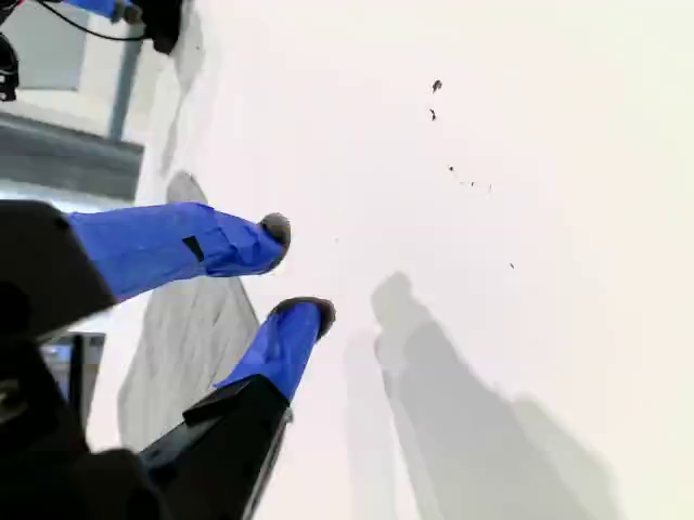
Q1. In this picture, how far from the camera is point x=368, y=78?
[A] 9 centimeters
[B] 17 centimeters
A1. B

Q2. When you look at this picture and think about how far things are from the camera, which would you say is nearer, the towel at x=185, y=337 or point x=395, y=274?
[A] the towel at x=185, y=337
[B] point x=395, y=274
A2. B

Q3. what's the real distance point x=427, y=146 to the towel at x=185, y=337
[A] 12 centimeters
[B] 51 centimeters
[C] 24 centimeters
A3. C

